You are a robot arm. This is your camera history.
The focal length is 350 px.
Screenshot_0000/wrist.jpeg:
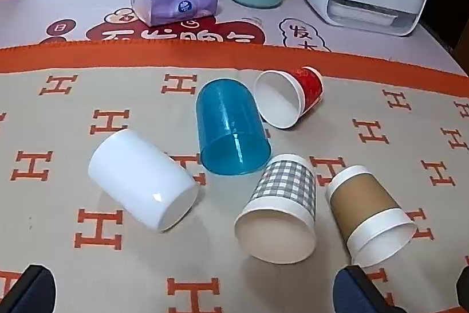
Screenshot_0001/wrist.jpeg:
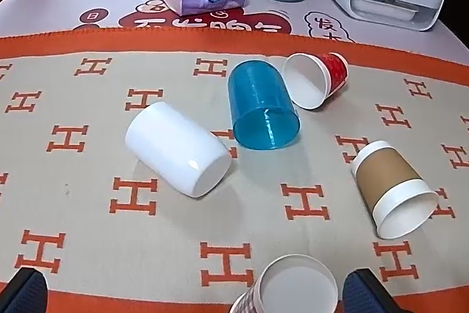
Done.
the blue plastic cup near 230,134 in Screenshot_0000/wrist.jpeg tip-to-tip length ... 111 mm
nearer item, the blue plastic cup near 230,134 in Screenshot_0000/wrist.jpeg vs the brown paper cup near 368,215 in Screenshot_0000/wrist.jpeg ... the brown paper cup
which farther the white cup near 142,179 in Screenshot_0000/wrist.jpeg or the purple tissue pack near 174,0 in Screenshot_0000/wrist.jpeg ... the purple tissue pack
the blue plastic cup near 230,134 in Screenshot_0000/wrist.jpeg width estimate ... 69 mm
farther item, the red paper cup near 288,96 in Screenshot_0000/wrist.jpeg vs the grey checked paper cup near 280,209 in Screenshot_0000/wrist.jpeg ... the red paper cup
